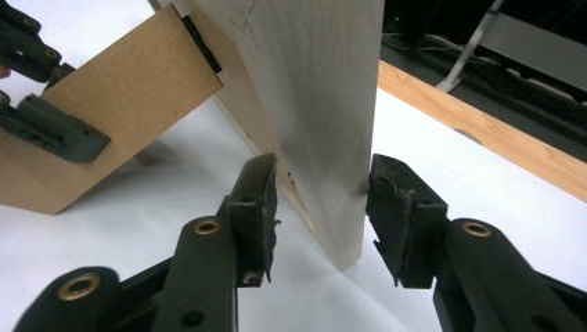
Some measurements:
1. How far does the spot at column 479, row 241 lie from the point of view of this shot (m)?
0.061 m
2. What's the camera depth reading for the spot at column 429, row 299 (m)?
0.201 m
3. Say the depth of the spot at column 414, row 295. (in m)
0.202 m
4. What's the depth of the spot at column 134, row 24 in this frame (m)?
0.382 m
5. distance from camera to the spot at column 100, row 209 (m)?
0.212 m
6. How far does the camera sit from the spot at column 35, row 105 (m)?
0.143 m
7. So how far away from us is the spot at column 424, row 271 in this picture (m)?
0.076 m
